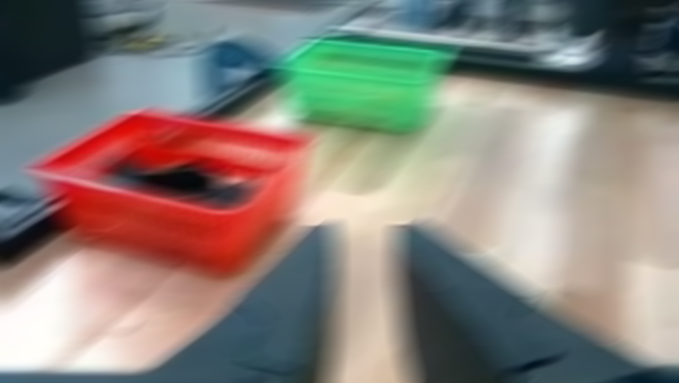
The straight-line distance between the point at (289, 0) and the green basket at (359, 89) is 183.1 inches.
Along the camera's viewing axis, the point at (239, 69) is 28.2 inches out.
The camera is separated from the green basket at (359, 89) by 22.0 inches.
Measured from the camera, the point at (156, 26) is 167.7 inches away.
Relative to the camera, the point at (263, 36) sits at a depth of 157.9 inches.
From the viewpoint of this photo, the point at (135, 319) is 13.3 inches away.
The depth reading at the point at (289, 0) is 194.3 inches.
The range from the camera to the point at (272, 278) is 3.2 inches.
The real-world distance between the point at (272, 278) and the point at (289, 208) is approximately 14.0 inches.
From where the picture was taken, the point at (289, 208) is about 17.2 inches away.
